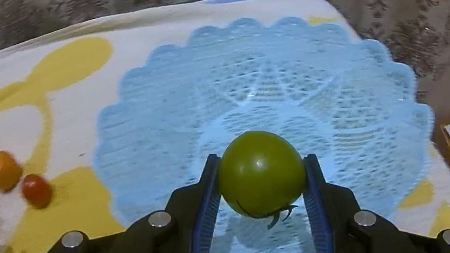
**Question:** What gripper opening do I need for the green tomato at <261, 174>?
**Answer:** 3.3 cm

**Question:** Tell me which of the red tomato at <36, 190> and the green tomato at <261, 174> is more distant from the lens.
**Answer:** the red tomato

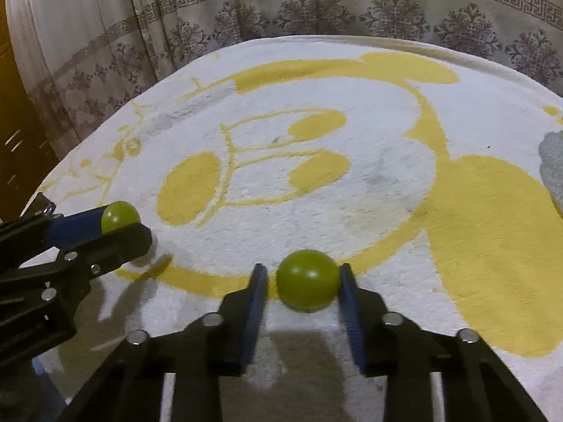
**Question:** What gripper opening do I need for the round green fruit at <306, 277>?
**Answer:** 2.9 cm

